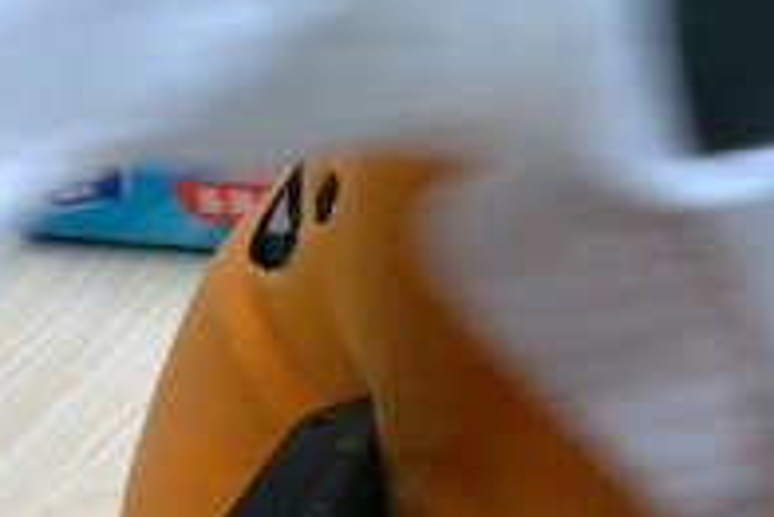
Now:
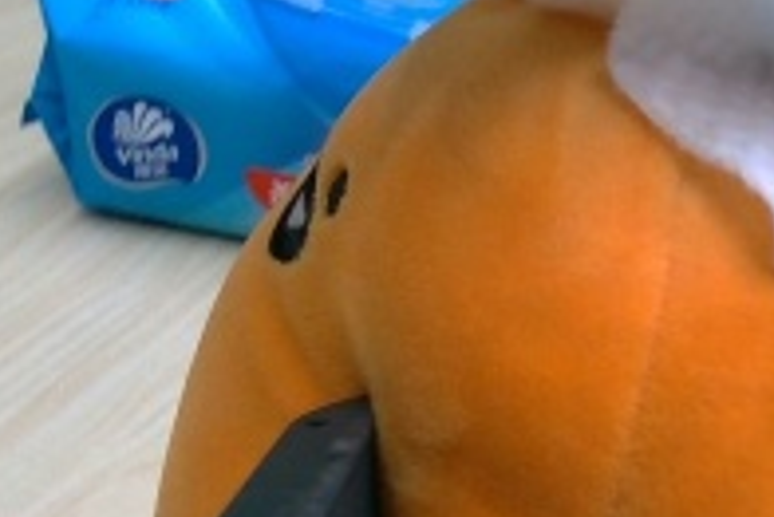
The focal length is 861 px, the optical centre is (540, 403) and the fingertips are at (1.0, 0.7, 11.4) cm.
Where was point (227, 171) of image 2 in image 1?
[153, 185]
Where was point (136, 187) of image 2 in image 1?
[67, 210]
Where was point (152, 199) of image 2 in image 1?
[84, 220]
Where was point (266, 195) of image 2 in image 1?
[196, 204]
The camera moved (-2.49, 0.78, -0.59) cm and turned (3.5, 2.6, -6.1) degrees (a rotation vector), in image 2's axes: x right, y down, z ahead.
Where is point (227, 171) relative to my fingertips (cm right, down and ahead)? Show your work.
Same point in image 1: (153, 185)
Lens distortion: small
With the camera's turn undone = (153, 185) rotated by (-3.5, -2.6, 6.1) degrees = (134, 194)
Disparity in x = 134 - 227 = -93 px
Pixels from centre = 134 - 540 = -406 px
Depth = (focal length * move right - pixels from centre * move ahead) / disparity = (861 * (-2.49) - (-406) * (-0.59)) / (-93) = (-2143.89 - 239.54) / (-93) = -2383.43 / (-93) = 25.6 cm
Right of the camera = (x - centre x) * depth / focal length = (227 - 540) * 25.6 / 861 = -9.3 cm
Down from the camera = (y - centre y) * depth / focal length = (171 - 403) * 25.6 / 861 = -6.9 cm
Offset = (right, down, depth) - fingertips = (-9.3, -6.9, 25.6) - (1.0, 0.7, 11.4) = (-10.3, -7.6, 14.2) cm
Between the fingers? no
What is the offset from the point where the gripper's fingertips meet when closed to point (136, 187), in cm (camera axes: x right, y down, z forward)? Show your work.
Same point in image 1: (67, 210)
Lens distortion: small
With the camera's turn undone = (67, 210) rotated by (-3.5, -2.6, 6.1) degrees = (43, 209)
Disparity in x = 43 - 136 = -93 px
Pixels from centre = 43 - 540 = -497 px
Depth = (focal length * move right - pixels from centre * move ahead) / disparity = (861 * (-2.49) - (-497) * (-0.59)) / (-93) = (-2143.89 - 293.23) / (-93) = -2437.12 / (-93) = 26.2 cm
Right of the camera ≈ -12.4 cm
Down from the camera ≈ -6.6 cm
Offset = (right, down, depth) - fingertips = (-12.4, -6.6, 26.2) - (1.0, 0.7, 11.4) = (-13.4, -7.3, 14.8) cm
Between the fingers? no
